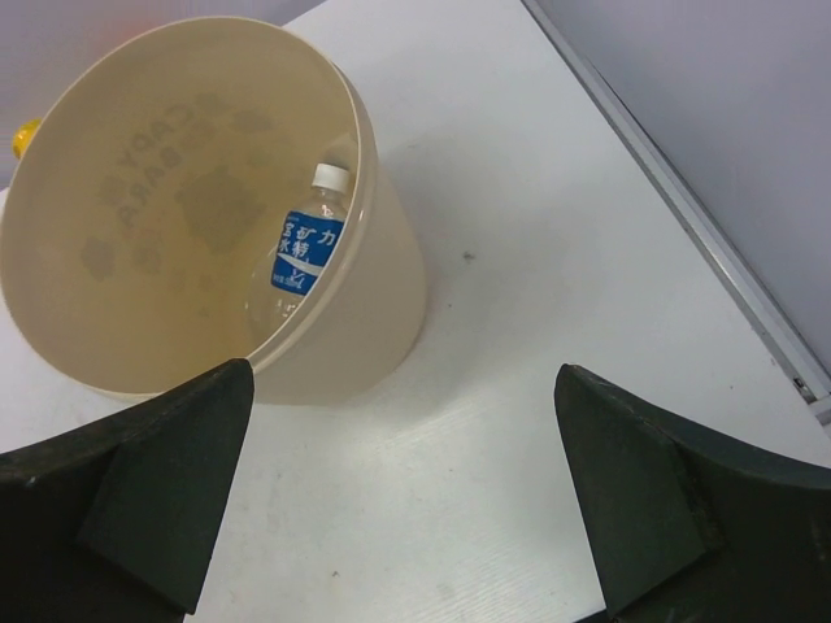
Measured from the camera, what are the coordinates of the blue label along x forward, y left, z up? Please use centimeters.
[42.4, 8.5, 6.0]
